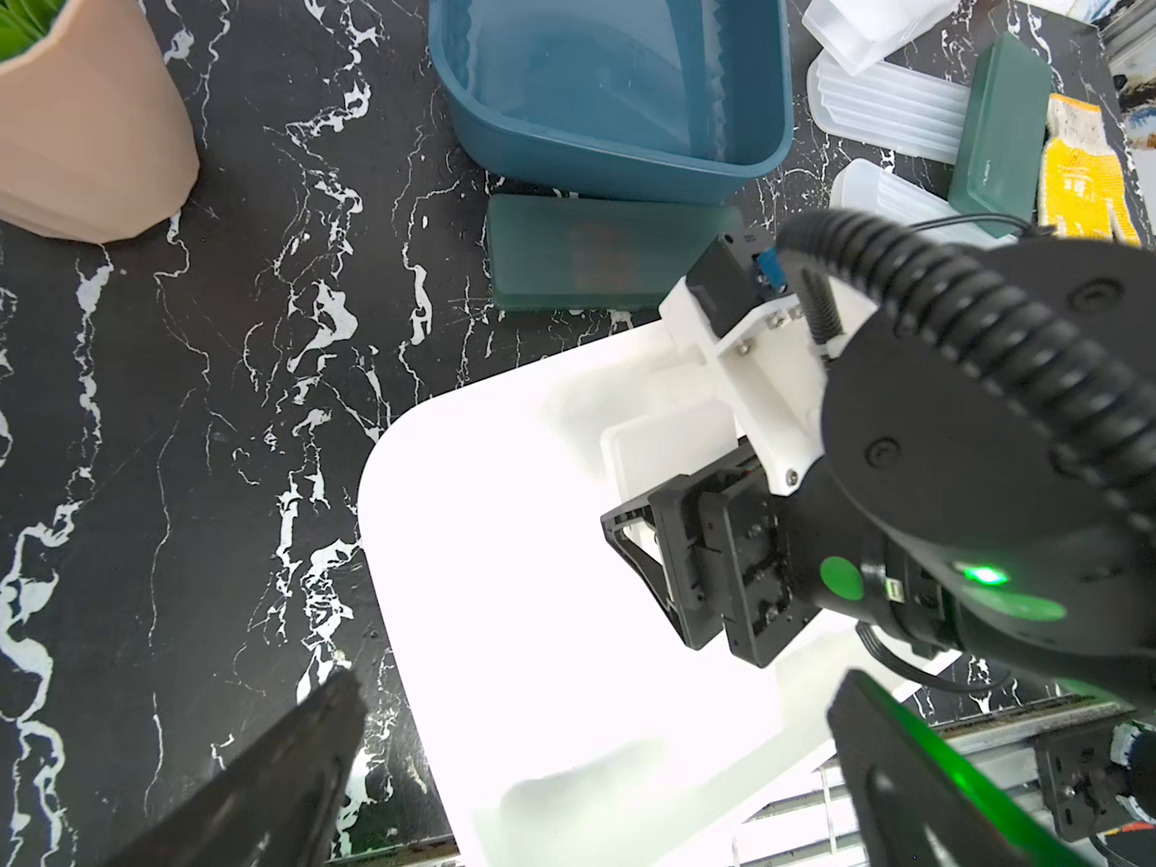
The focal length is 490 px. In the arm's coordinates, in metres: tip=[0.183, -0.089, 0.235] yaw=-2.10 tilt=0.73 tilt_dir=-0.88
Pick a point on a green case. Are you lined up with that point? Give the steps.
Green case: pixel (581, 254)
Going straight down, the gripper lands at: (499, 585)
Gap right in the image ≈ 0.046 m
Gap up in the image ≈ 0.204 m
Image right, in the arm's axes = (cos(yaw), sin(yaw)) = (cos(-2.10), sin(-2.10)) = (-0.505, -0.863)
Image up, in the arm's axes = (-sin(yaw), cos(yaw)) = (0.863, -0.505)
Move = gap right × image right + gap up × image up = 0.046 × (-0.505, -0.863) + 0.204 × (0.863, -0.505) = (0.153, -0.143) m
Target = tip + move = (0.183, -0.089) + (0.153, -0.143) = (0.336, -0.232) m
Length of the move = √(0.153² + (-0.143)²) = 0.209 m
Lined up (within 0.02 m)? 0.209 ≥ 0.02, so no
